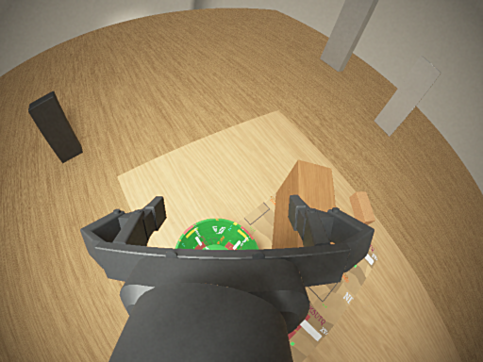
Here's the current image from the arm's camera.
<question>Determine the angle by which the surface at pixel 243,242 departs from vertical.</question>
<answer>29°</answer>
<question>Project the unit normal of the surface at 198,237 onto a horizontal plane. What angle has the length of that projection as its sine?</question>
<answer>60°</answer>
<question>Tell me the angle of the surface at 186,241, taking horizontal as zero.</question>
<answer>60°</answer>
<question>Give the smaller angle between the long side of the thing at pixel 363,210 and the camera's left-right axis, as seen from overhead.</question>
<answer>85°</answer>
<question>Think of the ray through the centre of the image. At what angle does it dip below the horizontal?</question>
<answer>57°</answer>
